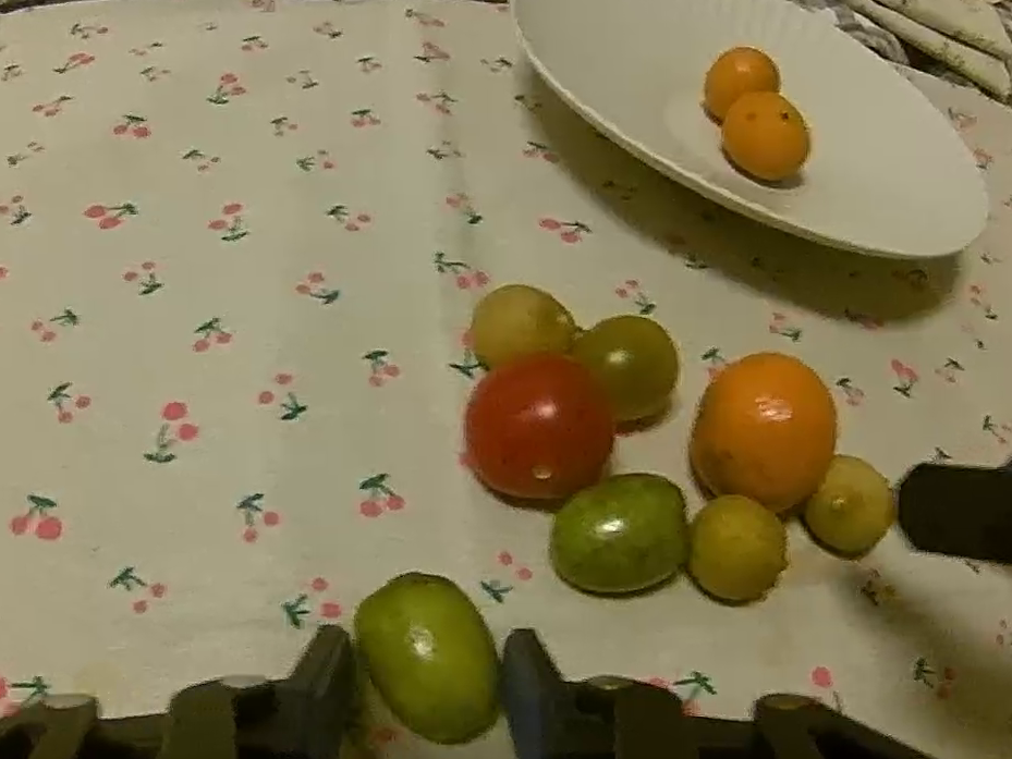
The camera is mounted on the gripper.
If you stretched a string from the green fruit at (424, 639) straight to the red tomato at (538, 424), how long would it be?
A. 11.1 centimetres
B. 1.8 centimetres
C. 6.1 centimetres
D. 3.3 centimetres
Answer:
C.
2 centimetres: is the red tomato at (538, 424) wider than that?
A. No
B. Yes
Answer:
B.
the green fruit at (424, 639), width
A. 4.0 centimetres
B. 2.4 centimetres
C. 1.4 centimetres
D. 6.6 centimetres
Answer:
B.
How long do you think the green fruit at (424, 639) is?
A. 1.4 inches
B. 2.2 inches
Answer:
A.
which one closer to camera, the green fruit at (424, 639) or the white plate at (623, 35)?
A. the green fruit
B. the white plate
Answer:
A.
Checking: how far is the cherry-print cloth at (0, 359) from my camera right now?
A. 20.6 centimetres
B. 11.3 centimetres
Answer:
A.
